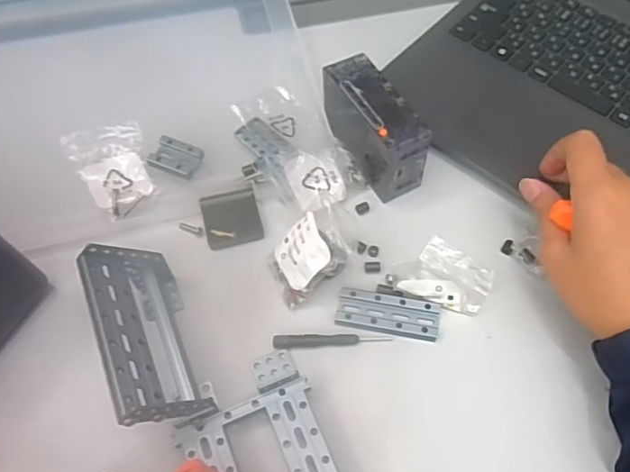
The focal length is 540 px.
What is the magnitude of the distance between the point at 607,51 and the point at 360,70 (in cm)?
21.4

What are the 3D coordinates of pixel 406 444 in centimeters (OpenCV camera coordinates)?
(5.3, 12.0, 29.8)

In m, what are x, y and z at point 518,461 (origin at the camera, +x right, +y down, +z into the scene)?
(0.118, 0.130, 0.293)

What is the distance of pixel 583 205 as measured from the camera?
284mm

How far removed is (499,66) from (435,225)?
0.155 meters

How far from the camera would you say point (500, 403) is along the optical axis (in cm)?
30.7

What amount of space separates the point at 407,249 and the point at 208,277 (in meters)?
0.134

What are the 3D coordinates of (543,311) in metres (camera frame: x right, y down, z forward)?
(0.145, 0.048, 0.328)

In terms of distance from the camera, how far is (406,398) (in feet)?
1.018

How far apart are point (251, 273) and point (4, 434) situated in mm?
169

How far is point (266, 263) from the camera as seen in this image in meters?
0.360

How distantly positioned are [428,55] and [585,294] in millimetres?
241

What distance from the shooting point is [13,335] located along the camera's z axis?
33.8cm

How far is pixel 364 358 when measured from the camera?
32.1cm

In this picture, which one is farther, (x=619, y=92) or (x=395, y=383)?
(x=619, y=92)

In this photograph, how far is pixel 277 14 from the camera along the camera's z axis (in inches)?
18.43

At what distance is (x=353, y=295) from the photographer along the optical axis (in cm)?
33.9

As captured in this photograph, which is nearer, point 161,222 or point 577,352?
point 577,352

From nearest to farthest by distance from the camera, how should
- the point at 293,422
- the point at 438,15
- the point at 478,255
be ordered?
the point at 293,422
the point at 478,255
the point at 438,15

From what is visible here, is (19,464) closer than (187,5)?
Yes

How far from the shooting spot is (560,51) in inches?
17.09

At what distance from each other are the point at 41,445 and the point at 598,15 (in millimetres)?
520

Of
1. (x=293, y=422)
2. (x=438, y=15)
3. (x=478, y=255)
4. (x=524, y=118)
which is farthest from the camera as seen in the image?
(x=438, y=15)
